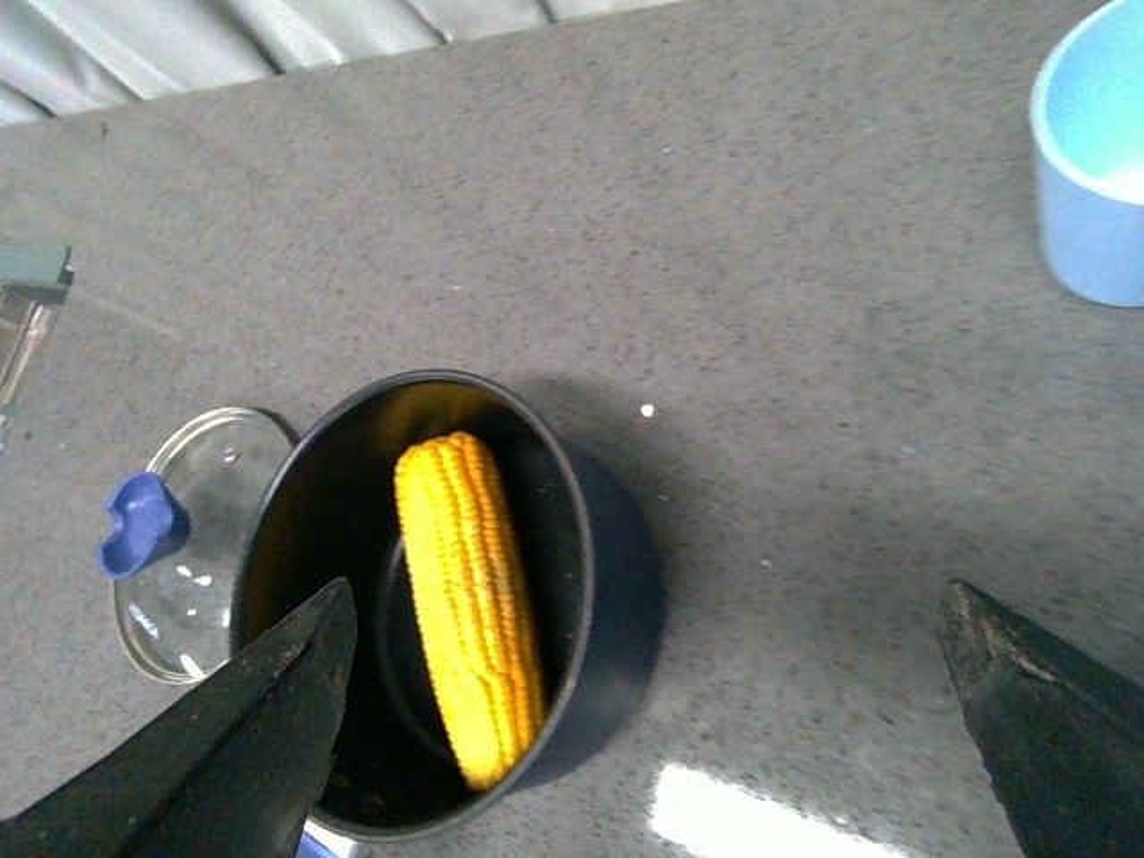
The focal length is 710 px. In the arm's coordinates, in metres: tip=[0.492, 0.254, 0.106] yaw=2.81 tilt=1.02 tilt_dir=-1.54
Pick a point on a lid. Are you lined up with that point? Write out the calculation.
Lid: at (217, 465)
Spot straight below the gripper: (855, 685)
Gap right in the picture ≈ -0.376 m
Gap up in the picture ≈ 0.141 m
Picture right, in the arm's axes = (cos(yaw), sin(yaw)) = (cos(2.81), sin(2.81)) = (-0.946, 0.326)
Picture up, in the arm's axes = (-sin(yaw), cos(yaw)) = (-0.326, -0.946)
Move = gap right × picture right + gap up × picture up = -0.376 × (-0.946, 0.326) + 0.141 × (-0.326, -0.946) = (0.310, -0.256) m
Goal = tip + move = (0.492, 0.254) + (0.310, -0.256) = (0.802, -0.002) m
Length of the move = √(0.310² + (-0.256)²) = 0.402 m
Lined up (within 0.02 m)? 0.402 ≥ 0.02, so no
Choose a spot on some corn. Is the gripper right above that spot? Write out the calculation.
Corn: at (462, 553)
Spot straight below the gripper: (855, 685)
Gap right in the picture ≈ -0.145 m
Gap up in the picture ≈ 0.054 m
Picture right, in the arm's axes = (cos(yaw), sin(yaw)) = (cos(2.81), sin(2.81)) = (-0.946, 0.326)
Picture up, in the arm's axes = (-sin(yaw), cos(yaw)) = (-0.326, -0.946)
Move = gap right × picture right + gap up × picture up = -0.145 × (-0.946, 0.326) + 0.054 × (-0.326, -0.946) = (0.120, -0.098) m
Goal = tip + move = (0.492, 0.254) + (0.120, -0.098) = (0.612, 0.156) m
Length of the move = √(0.120² + (-0.098)²) = 0.155 m
Lined up (within 0.02 m)? 0.155 ≥ 0.02, so no
